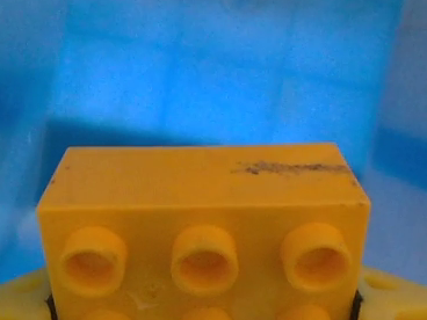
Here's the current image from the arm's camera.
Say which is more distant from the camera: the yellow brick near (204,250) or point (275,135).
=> point (275,135)
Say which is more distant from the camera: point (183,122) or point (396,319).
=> point (183,122)
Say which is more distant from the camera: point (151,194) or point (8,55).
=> point (8,55)
